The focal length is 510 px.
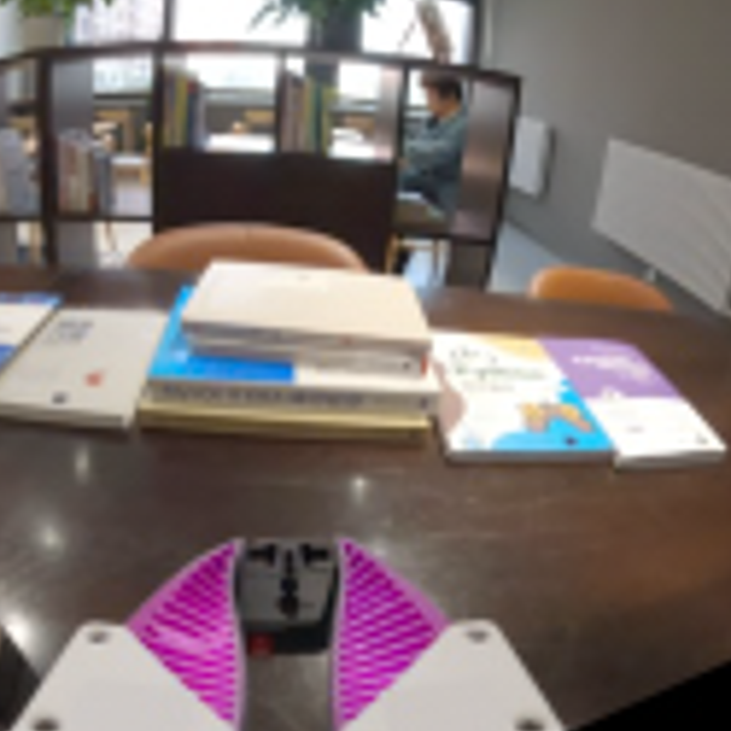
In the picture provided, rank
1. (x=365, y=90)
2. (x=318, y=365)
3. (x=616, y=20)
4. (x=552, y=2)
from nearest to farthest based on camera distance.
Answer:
(x=318, y=365) → (x=616, y=20) → (x=552, y=2) → (x=365, y=90)

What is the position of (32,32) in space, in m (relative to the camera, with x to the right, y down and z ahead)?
(-3.811, -4.033, 4.142)

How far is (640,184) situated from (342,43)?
248.6cm

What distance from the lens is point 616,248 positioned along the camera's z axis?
347.0 centimetres

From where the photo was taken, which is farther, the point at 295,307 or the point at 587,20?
the point at 587,20

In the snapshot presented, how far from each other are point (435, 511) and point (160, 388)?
26.5 centimetres

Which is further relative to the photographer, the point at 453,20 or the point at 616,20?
the point at 453,20

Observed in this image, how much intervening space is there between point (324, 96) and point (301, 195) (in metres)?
0.34

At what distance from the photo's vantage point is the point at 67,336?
1.729 ft

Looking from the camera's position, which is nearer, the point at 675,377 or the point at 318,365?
the point at 318,365

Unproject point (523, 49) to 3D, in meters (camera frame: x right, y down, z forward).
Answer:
(1.772, -3.177, 4.360)

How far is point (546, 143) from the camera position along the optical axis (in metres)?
4.22

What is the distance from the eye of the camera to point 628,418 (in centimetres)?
55.7

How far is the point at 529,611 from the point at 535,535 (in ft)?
0.27

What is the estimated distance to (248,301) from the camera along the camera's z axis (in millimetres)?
505

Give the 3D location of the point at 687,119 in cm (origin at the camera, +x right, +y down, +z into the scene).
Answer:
(214.4, -148.7, 246.5)

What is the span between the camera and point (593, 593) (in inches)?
13.77

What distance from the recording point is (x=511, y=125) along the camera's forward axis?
1575 mm

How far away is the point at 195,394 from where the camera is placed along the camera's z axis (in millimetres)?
446

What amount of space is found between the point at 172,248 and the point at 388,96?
3.678ft

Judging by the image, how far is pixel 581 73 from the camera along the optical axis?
350.4 cm

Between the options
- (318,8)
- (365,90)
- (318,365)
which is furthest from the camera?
(365,90)

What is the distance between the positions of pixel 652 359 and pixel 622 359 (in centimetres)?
10.7
